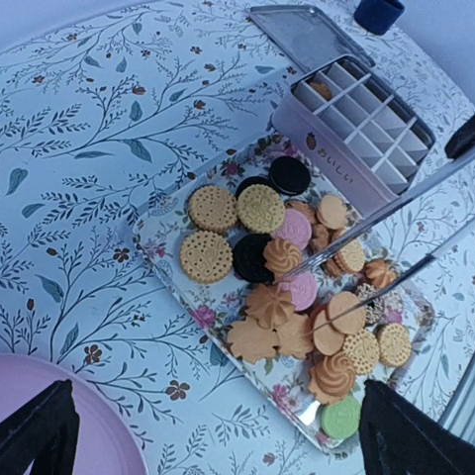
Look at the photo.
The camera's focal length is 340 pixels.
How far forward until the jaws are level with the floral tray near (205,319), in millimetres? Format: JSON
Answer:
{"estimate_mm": 161}
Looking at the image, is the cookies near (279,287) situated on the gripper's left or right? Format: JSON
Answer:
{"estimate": "right"}
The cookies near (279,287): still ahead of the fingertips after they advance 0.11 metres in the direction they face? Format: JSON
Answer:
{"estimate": true}
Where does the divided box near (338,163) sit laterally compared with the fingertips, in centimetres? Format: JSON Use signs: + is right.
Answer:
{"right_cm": 13.1}
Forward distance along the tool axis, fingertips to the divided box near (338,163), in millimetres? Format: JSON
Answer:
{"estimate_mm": 284}
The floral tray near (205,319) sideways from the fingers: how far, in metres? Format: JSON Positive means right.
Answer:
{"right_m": -0.011}
